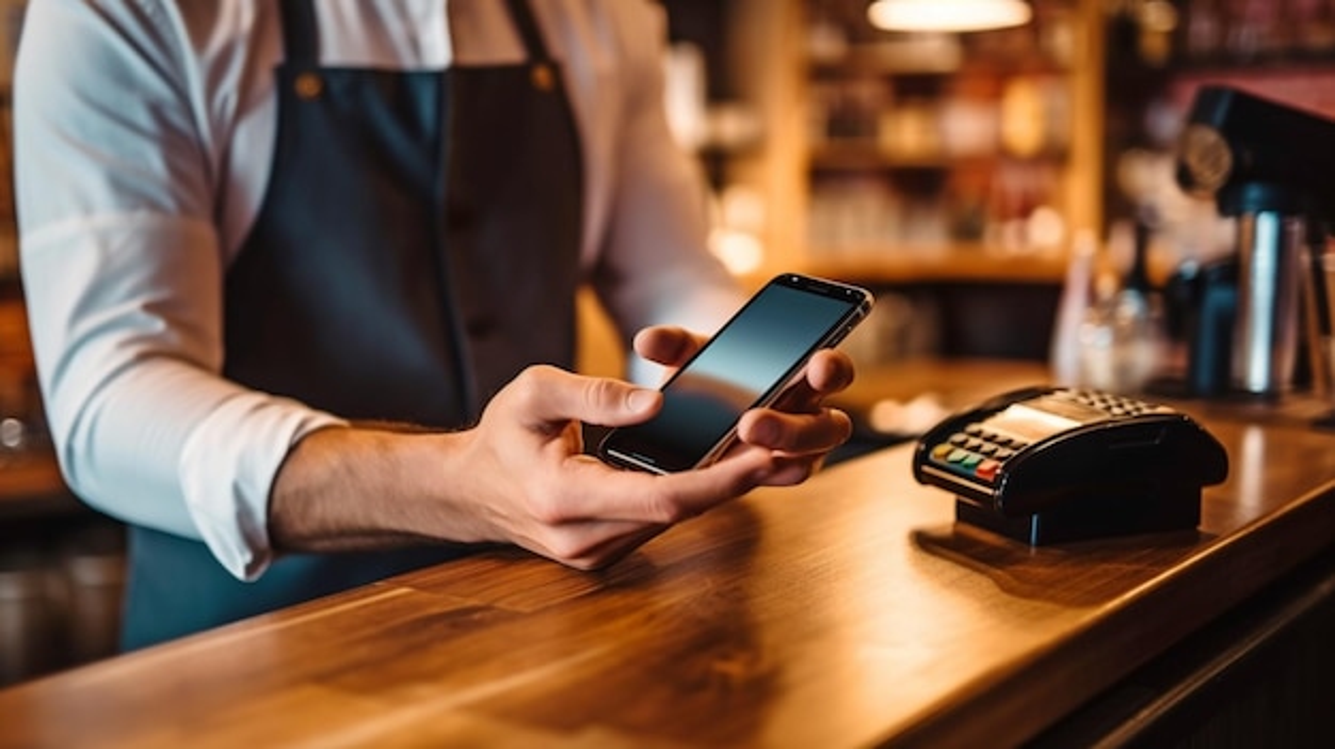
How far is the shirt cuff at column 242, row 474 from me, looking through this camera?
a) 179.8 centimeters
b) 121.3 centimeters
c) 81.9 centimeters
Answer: b
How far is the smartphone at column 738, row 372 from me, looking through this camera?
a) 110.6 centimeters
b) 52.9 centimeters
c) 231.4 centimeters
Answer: a
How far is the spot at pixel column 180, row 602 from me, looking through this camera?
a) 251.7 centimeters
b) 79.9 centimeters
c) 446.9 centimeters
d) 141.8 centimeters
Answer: d
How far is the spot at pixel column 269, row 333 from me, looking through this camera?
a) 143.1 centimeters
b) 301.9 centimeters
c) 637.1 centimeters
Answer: a
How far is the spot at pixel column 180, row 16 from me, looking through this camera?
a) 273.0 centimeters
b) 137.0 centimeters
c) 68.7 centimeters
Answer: b
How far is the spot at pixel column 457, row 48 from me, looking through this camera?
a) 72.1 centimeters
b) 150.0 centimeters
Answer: b
